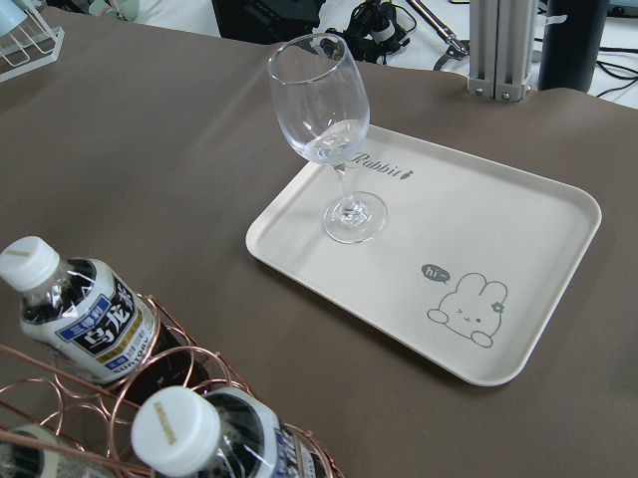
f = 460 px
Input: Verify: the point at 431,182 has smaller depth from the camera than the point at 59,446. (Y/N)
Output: N.
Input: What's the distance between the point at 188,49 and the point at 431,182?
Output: 55.7 cm.
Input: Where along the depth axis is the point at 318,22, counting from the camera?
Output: 81.6 cm.
